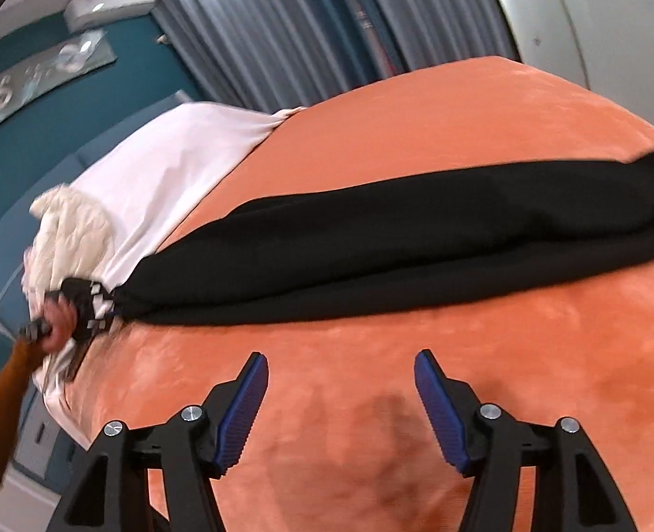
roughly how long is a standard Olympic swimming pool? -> An Olympic swimming pool is 50 metres long.
Looking at this photo, what's the depth of the white sheet at (171, 175)? Tell me briefly. -> About 0.813 m from the camera.
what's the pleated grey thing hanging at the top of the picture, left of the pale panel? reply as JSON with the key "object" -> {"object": "curtain"}
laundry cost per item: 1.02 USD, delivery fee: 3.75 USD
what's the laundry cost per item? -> The laundry cost per item is 1.02 USD.
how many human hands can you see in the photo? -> There is one human hand in view.
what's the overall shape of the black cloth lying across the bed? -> It's a long strip that narrows toward its left end.
